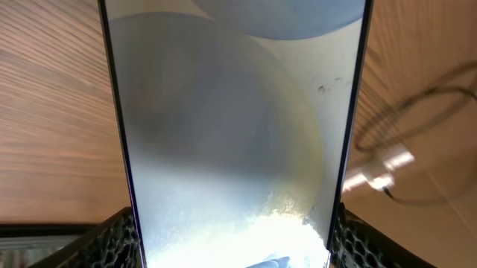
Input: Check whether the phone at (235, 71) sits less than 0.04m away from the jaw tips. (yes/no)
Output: no
